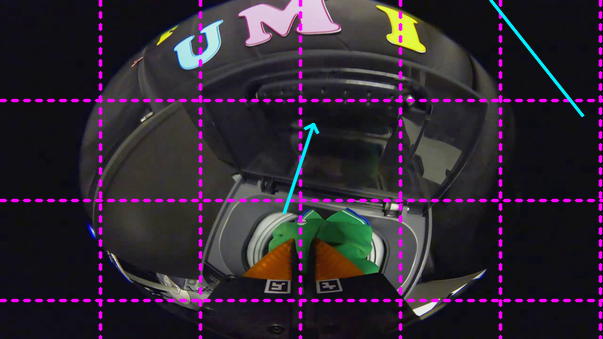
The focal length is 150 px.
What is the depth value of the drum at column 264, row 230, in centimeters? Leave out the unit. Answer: 28.3
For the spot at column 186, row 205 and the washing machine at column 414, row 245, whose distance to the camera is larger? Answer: spot at column 186, row 205
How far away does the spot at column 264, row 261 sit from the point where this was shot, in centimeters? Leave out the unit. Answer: 9.5
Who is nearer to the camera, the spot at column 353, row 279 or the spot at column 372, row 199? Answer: spot at column 353, row 279
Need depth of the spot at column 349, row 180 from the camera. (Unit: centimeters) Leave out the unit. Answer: 20.4
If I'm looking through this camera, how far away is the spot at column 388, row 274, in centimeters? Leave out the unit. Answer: 18.4
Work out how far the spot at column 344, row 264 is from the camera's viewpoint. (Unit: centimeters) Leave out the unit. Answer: 8.9
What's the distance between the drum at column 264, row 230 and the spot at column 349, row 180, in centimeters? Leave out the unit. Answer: 20.2
